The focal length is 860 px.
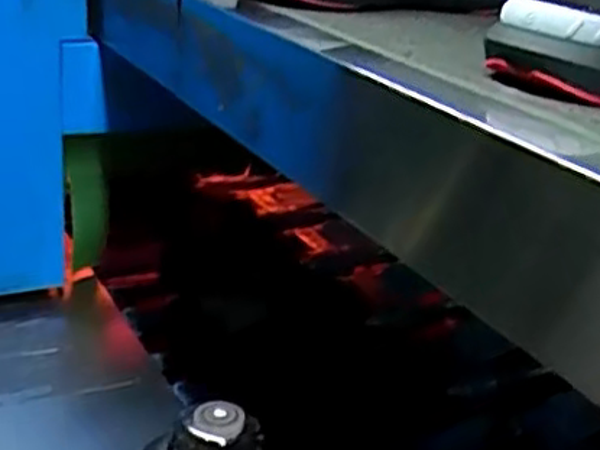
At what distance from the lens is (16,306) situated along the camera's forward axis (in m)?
1.047

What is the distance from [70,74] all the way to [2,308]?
11.72 inches

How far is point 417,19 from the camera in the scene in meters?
0.717

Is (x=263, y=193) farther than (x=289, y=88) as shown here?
Yes

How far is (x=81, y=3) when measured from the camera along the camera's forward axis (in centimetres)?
90.7

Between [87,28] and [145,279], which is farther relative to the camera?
[145,279]

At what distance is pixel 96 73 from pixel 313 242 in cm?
49.3

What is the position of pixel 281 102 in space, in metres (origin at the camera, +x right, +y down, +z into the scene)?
(-0.012, -0.081, 0.570)

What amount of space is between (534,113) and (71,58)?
0.627 metres

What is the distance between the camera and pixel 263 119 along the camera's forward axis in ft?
1.967

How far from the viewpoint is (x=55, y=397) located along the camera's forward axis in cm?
88.3

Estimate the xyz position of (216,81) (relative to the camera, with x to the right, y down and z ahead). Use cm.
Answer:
(-6.4, -11.0, 67.1)

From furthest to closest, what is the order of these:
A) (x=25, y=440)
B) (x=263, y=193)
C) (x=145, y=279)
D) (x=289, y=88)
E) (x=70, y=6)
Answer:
(x=263, y=193), (x=145, y=279), (x=70, y=6), (x=25, y=440), (x=289, y=88)

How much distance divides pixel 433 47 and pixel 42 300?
1.971ft

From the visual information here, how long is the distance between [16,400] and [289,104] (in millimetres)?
484

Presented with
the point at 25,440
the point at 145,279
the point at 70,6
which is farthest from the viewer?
the point at 145,279

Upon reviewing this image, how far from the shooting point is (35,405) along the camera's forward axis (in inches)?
34.05

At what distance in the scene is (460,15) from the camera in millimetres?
725

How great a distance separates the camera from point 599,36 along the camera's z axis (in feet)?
1.513

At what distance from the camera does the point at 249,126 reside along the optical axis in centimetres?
62.1

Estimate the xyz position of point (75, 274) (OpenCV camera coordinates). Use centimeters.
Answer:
(-28.5, 6.3, 111.1)

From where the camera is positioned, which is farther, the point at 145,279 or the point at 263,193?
the point at 263,193
